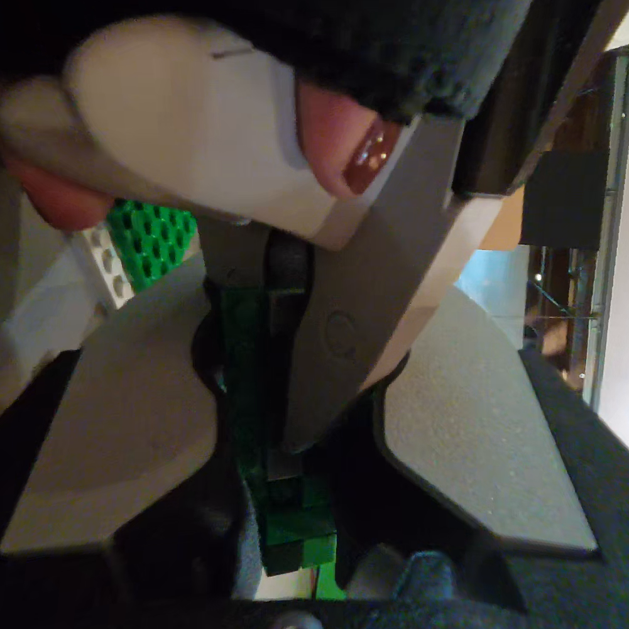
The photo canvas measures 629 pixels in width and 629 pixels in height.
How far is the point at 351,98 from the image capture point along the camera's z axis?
0.048 meters

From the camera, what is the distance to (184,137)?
50mm

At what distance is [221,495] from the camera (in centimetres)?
7.4

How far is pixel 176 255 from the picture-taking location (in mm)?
152

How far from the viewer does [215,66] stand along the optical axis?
4.7 centimetres

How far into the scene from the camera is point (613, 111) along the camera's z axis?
3.511m

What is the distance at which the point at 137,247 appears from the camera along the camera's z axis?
0.128m

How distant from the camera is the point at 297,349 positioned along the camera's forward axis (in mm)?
92
